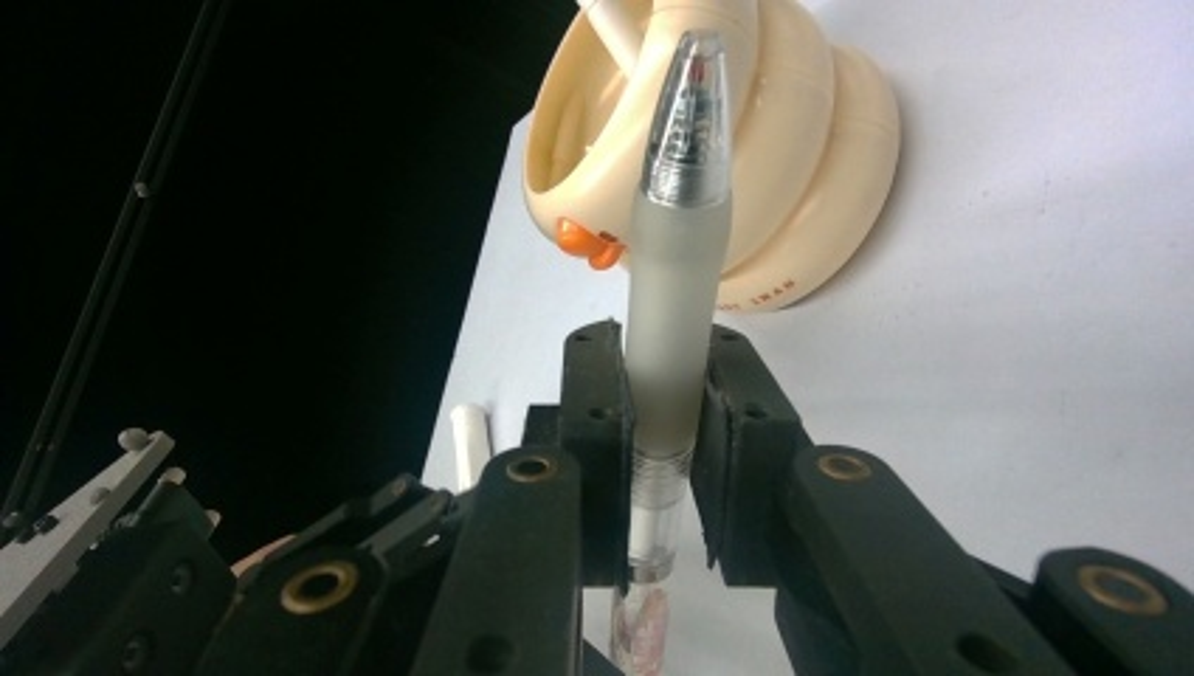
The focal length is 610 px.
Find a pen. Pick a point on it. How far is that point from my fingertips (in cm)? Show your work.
Where the fingertips would meet: pixel (644, 383), depth: about 11.2 cm
Pen: pixel (682, 201), depth: about 7.3 cm
Ahead = object depth - fingertip depth = 7.3 - 11.2 = -3.9 cm
Right of the fingertips: about 0.1 cm
Down from the fingertips: about -2.5 cm
Straight-line distance = sqrt(ahead^2 + right^2 + down^2) = sqrt((-3.9)^2 + 0.1^2 + (-2.5)^2) = 4.6 cm
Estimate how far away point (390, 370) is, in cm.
123.0
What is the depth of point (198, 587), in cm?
15.8
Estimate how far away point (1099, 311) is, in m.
0.139
